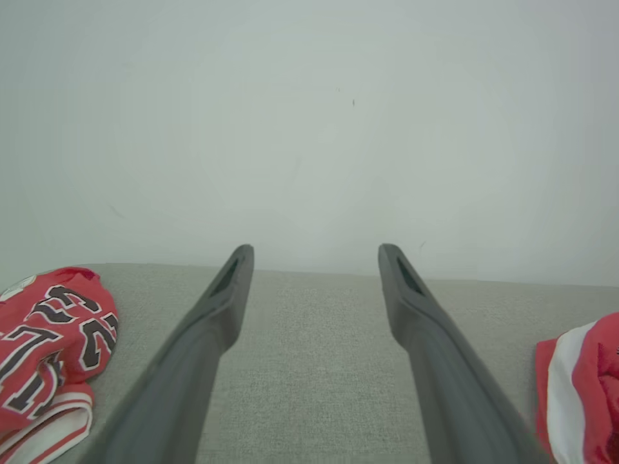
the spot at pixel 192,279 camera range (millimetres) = 391
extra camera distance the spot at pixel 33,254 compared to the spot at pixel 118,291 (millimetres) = 194
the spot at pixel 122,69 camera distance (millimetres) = 452
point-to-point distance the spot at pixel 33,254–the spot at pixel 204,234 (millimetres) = 312
